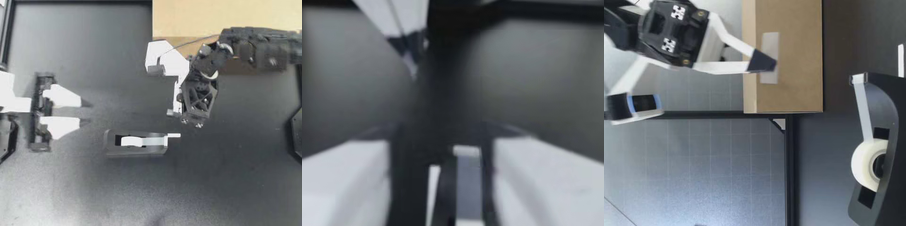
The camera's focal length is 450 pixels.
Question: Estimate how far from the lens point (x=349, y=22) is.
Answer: About 63 centimeters.

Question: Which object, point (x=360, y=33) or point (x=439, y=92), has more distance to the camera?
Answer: Point (x=360, y=33).

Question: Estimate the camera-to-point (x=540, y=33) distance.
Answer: About 64 centimeters.

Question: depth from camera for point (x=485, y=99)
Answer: About 52 centimeters.

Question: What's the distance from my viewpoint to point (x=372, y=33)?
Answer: About 61 centimeters.

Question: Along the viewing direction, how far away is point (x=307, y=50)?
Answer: About 57 centimeters.

